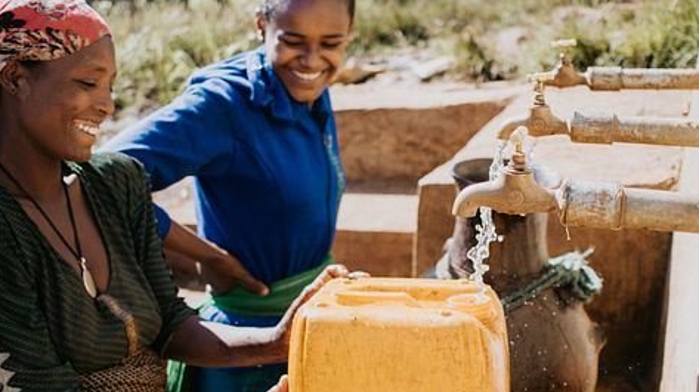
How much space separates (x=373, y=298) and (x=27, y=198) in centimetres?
80

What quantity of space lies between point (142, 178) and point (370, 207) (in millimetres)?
3098

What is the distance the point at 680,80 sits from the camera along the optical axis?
109 inches

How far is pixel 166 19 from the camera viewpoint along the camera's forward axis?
9.56m

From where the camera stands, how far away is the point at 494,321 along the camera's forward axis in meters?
1.44

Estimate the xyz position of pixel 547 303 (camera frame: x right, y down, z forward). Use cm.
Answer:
(54, 29, 292)

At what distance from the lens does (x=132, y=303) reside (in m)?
2.09

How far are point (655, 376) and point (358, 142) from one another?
8.64ft

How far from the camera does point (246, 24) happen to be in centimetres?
934

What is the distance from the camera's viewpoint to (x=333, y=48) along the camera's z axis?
269 cm

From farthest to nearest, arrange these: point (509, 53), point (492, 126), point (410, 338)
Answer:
1. point (509, 53)
2. point (492, 126)
3. point (410, 338)

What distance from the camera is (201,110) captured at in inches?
101

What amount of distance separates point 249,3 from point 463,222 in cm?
818

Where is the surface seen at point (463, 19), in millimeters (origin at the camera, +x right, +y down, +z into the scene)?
(952, -1472, 9007)

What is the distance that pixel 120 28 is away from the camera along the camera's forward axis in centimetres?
931

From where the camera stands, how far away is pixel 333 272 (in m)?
1.96

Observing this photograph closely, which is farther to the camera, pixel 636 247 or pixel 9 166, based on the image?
pixel 636 247

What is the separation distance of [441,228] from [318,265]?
1.28 m

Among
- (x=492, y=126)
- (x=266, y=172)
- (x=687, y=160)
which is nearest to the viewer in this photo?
(x=266, y=172)

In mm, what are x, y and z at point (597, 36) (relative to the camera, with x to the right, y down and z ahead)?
(1510, -971, 6513)

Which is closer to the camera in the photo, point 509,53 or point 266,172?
point 266,172

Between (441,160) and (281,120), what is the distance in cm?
329
